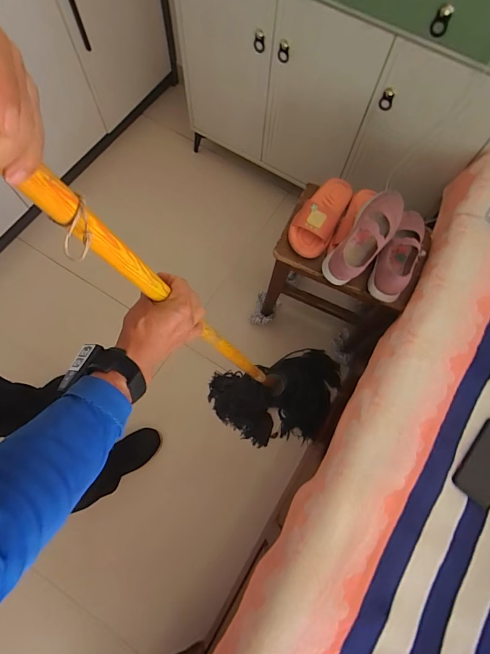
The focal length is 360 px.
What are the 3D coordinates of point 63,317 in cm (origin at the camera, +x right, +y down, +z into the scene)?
(-76.3, -4.0, 151.9)

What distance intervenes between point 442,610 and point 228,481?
680 mm

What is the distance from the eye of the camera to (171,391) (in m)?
1.215

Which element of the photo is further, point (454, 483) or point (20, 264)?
point (20, 264)

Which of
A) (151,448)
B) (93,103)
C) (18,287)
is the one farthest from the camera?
(18,287)

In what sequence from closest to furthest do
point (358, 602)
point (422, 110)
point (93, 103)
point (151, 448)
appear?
point (358, 602) → point (422, 110) → point (151, 448) → point (93, 103)

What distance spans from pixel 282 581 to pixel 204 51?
140.6 cm

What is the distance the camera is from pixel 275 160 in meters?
1.328

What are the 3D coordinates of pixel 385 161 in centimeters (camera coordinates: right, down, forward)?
(41.5, -48.9, 106.7)

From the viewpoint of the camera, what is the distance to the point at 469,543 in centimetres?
64.7

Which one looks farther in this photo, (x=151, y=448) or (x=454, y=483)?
(x=151, y=448)

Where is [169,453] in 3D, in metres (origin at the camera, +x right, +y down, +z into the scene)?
(-0.251, 0.422, 1.201)

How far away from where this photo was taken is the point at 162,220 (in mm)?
1764

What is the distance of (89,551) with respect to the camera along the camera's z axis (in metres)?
1.118

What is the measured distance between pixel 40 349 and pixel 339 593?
1.411 metres

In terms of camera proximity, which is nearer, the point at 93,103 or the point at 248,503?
the point at 248,503

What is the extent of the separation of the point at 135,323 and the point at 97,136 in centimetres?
132.4

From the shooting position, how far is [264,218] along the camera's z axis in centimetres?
158.8

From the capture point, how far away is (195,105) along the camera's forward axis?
52.39 inches

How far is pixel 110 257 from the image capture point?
34.7cm

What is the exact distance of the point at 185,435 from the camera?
119.8 cm

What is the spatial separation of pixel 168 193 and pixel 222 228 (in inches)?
12.37

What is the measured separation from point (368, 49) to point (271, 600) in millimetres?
1184
